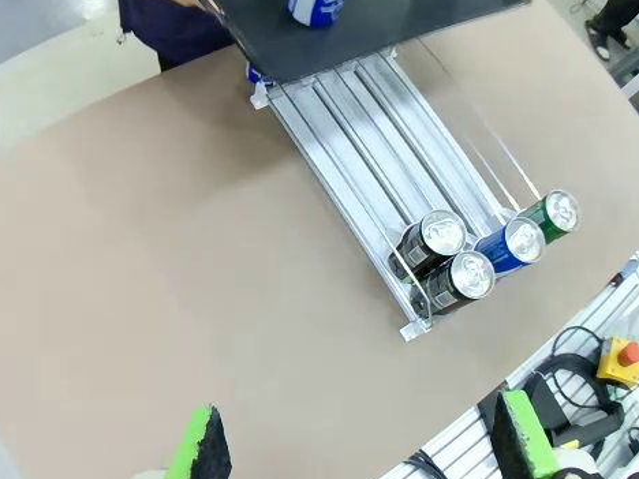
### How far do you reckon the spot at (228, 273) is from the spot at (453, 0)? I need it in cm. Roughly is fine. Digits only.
42

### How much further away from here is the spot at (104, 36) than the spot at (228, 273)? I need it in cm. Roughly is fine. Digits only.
108

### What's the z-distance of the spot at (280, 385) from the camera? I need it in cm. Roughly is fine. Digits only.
54

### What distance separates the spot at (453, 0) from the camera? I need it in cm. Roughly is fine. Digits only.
53

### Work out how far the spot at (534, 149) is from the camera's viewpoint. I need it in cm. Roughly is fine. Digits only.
74

